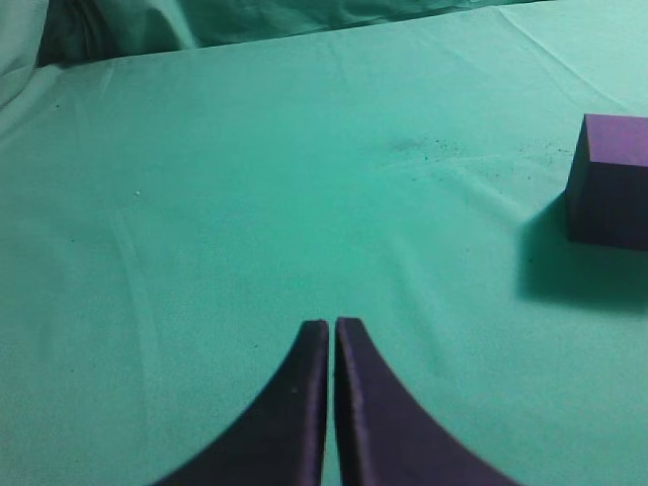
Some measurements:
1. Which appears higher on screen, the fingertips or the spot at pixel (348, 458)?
The fingertips.
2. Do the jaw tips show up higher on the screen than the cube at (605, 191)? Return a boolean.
False.
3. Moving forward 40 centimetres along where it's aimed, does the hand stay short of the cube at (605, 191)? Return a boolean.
False
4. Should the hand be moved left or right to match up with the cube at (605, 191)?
Right.
